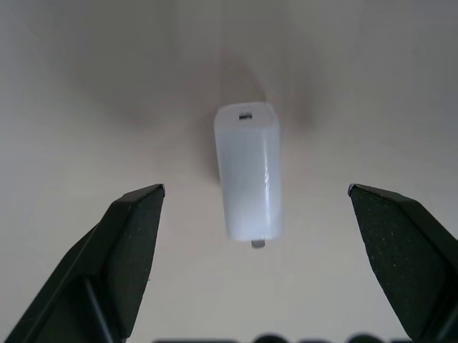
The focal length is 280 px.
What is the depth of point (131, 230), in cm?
7.1
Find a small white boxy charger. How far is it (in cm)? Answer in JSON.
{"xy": [247, 172], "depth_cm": 10.1}
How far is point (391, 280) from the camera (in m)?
0.08
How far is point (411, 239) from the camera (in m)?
0.07
